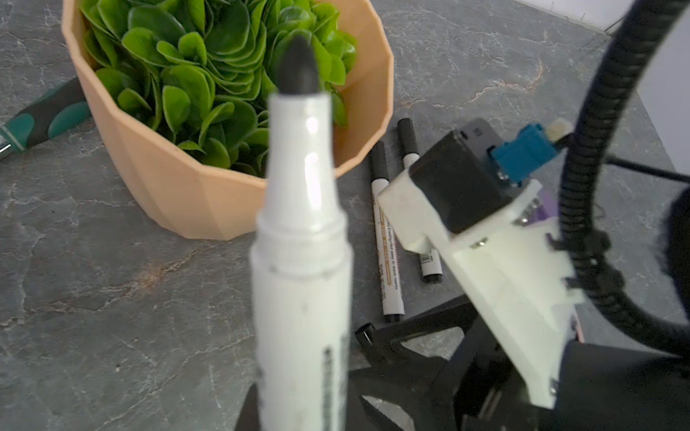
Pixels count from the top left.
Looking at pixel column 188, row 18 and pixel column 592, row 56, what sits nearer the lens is pixel column 188, row 18.
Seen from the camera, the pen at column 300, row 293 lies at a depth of 5.2 cm.
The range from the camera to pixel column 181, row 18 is 13.2 cm.
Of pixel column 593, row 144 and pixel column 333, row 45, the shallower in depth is pixel column 593, row 144.
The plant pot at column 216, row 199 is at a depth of 13.8 cm.
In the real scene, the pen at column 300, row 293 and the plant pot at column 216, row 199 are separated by 9.8 cm, point to point.
